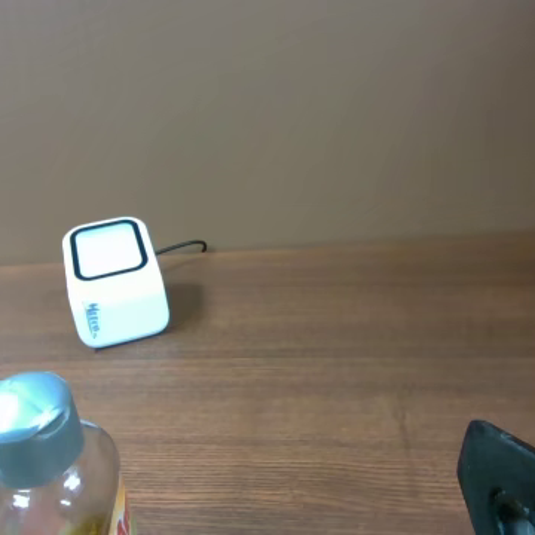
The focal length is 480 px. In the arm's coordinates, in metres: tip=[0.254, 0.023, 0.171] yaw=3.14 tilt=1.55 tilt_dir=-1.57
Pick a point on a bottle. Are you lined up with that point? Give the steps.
Bottle: pixel (58, 492)
Spot straight below the gripper: below the picture
Offset right in the picture ≈ -0.060 m
Offset up in the picture ≈ 0.038 m
Picture right, in the arm's axes = (cos(yaw), sin(yaw)) = (cos(3.14), sin(3.14)) = (-1.000, 0.002)
Picture up, in the arm's axes = (-sin(yaw), cos(yaw)) = (-0.002, -1.000)
Move = offset right × picture right + offset up × picture up = -0.060 × (-1.000, 0.002) + 0.038 × (-0.002, -1.000) = (0.060, -0.038) m
New position = tip + move = (0.254, 0.023) + (0.060, -0.038) = (0.314, -0.015) m
Length of the move = √(0.060² + (-0.038)²) = 0.071 m
Lined up (within 0.02 m)? 0.071 ≥ 0.02, so no
